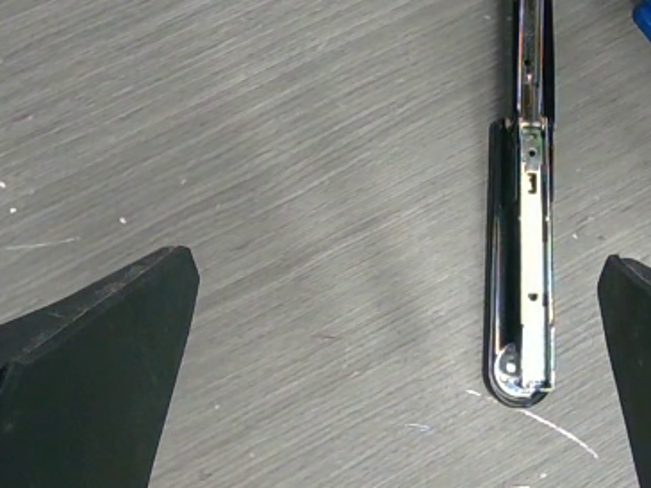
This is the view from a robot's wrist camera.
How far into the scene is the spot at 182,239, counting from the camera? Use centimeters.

37.6 cm

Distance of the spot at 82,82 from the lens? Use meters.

0.379 m

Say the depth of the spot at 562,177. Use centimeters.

37.2 cm

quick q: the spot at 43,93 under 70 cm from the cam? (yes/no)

Yes

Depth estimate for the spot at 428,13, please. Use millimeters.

376 mm

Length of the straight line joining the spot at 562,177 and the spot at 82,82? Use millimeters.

263 mm

